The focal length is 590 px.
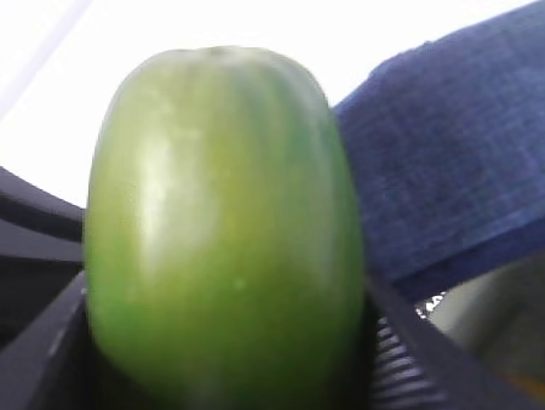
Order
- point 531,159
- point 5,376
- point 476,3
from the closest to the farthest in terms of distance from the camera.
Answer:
point 5,376 < point 531,159 < point 476,3

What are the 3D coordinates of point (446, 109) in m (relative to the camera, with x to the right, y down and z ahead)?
(0.034, -0.019, 0.120)

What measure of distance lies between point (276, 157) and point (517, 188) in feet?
0.172

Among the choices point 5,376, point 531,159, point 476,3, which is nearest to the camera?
point 5,376

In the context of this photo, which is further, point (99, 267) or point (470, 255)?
point (470, 255)

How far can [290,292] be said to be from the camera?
0.278ft

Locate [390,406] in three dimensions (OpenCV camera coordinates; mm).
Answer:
(17, 30, 92)

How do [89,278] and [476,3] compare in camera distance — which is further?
[476,3]

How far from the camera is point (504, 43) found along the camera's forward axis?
12.1 cm

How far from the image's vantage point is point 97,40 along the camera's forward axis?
1.801 feet

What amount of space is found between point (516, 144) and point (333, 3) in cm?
33.0

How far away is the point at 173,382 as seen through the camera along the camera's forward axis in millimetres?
85

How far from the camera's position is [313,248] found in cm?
8.7

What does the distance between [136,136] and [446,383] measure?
0.177 ft

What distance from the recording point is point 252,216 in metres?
0.083

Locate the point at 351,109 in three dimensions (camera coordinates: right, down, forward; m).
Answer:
(0.017, -0.020, 0.127)

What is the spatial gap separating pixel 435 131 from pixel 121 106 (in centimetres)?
6.3

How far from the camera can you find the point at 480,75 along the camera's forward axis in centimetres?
12.0

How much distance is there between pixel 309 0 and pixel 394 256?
349 mm

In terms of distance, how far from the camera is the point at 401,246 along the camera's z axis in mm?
118

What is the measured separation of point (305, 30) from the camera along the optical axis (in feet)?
1.389

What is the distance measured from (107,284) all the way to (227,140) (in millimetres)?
28
